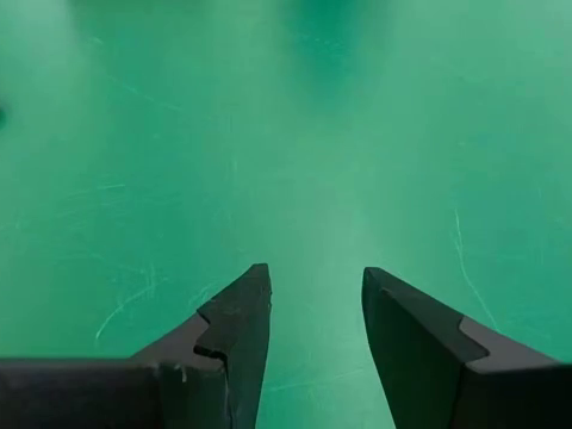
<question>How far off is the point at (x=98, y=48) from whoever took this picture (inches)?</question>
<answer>Around 12 in</answer>
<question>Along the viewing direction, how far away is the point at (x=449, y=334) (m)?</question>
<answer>Around 0.07 m</answer>
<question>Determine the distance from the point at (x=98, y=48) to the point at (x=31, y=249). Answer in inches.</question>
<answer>Around 7 in</answer>
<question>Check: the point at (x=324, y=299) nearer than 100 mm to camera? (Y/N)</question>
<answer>N</answer>
